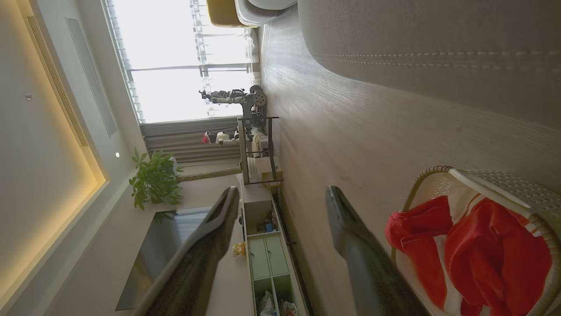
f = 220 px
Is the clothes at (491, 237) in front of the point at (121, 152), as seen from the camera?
yes
